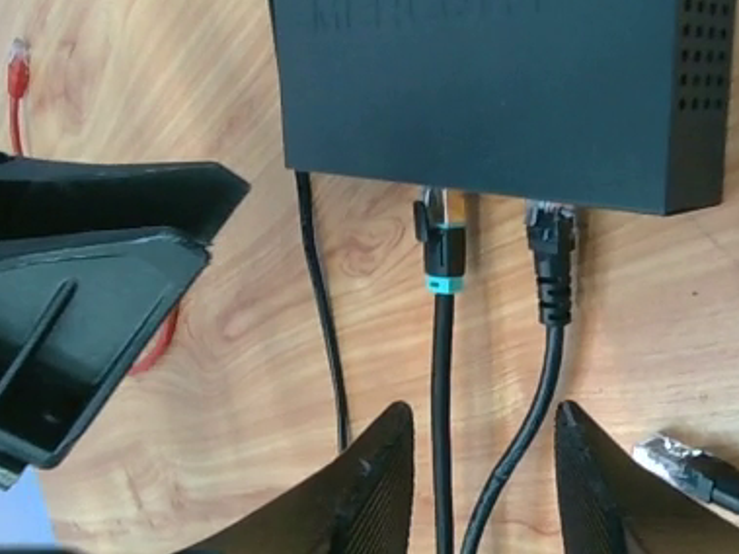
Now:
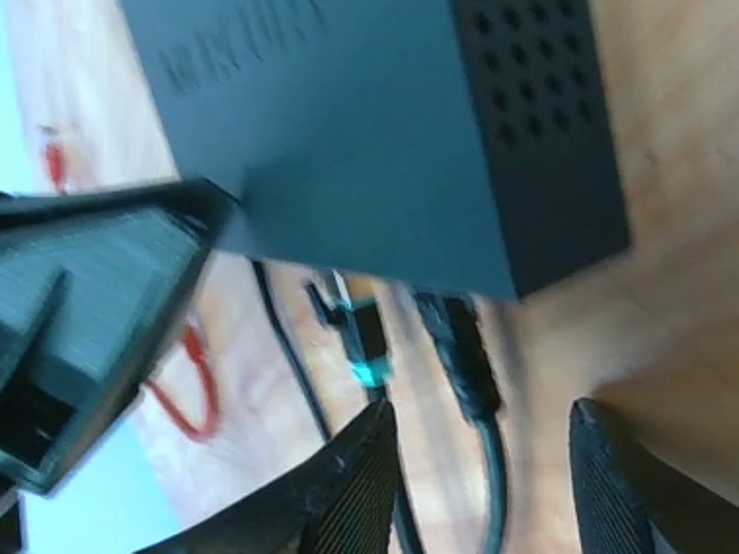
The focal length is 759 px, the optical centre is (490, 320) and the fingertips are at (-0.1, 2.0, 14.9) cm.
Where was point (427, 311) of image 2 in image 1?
[539, 232]
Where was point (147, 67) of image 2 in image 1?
[281, 4]
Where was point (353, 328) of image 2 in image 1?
[443, 244]
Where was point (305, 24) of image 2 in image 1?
[517, 2]
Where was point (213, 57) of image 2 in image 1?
[384, 8]
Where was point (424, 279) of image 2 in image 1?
[575, 199]
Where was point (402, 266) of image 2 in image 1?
[552, 189]
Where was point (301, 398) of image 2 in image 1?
[309, 324]
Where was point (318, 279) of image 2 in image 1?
[427, 198]
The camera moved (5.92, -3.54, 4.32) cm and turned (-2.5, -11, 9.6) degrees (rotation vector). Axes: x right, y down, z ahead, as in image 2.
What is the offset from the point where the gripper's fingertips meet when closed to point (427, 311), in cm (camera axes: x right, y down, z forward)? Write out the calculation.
Match in image 1: (539, 232)
Lens distortion: small
With the camera's turn undone = (539, 232) rotated by (2.5, 11, -9.6) degrees = (670, 175)
Disparity in x = 670 - 427 = 243 px
Pixels from centre = 670 - 490 = 180 px
Depth = (focal length * move right - pixels from centre * move ahead) / disparity = (759 * 5.92 - 180 * 4.32) / 243 = (4493.28 - 777.6) / 243 = 3715.68 / 243 = 15.3 cm
Right of the camera = (x - centre x) * depth / focal length = (427 - 490) * 15.3 / 759 = -1.3 cm
Down from the camera = (y - centre y) * depth / focal length = (311 - 320) * 15.3 / 759 = -0.2 cm
Offset = (right, down, depth) - fingertips = (-1.3, -0.2, 15.3) - (-0.1, 2.0, 14.9) = (-1.2, -2.2, 0.4) cm
Between the fingers? no
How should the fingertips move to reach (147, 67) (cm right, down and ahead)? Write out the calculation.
Match in image 1: (281, 4)
Lens distortion: small
With the camera's turn undone = (281, 4) rotated by (2.5, 11, -9.6) degrees = (378, 5)
Disparity in x = 378 - 147 = 231 px
Pixels from centre = 378 - 490 = -112 px
Depth = (focal length * move right - pixels from centre * move ahead) / disparity = (759 * 5.92 - (-112) * 4.32) / 231 = (4493.28 - (-483.84)) / 231 = 4977.12 / 231 = 21.5 cm
Right of the camera ~ -9.8 cm
Down from the camera ~ -7.3 cm
Offset = (right, down, depth) - fingertips = (-9.8, -7.3, 21.5) - (-0.1, 2.0, 14.9) = (-9.7, -9.3, 6.6) cm
Between the fingers? no
